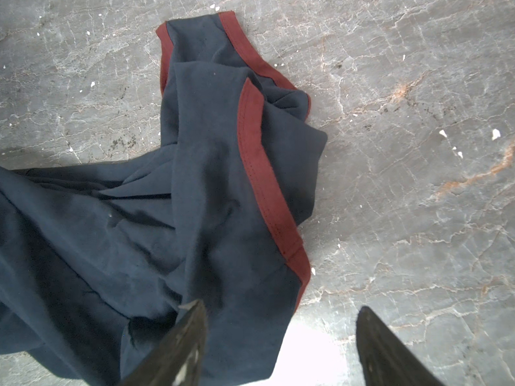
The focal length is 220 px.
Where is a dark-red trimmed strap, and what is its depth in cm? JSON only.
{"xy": [267, 193], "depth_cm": 17.1}
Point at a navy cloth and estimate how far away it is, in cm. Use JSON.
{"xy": [108, 242], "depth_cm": 20.2}
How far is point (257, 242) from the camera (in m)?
0.17
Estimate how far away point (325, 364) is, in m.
0.19
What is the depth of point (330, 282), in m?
0.20
